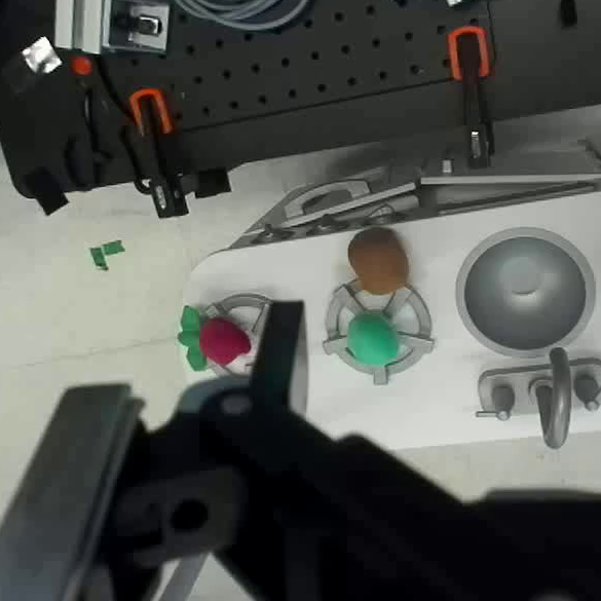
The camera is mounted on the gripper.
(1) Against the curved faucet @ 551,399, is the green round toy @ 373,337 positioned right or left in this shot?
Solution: Left
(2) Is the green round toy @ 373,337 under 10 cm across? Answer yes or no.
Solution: Yes
